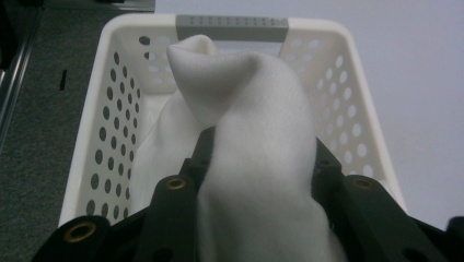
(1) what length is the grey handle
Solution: Approx. 7.8 centimetres
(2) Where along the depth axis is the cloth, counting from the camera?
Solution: Approx. 7.6 centimetres
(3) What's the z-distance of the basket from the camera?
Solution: Approx. 14.1 centimetres
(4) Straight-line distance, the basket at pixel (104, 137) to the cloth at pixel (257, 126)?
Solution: Approx. 10.7 centimetres
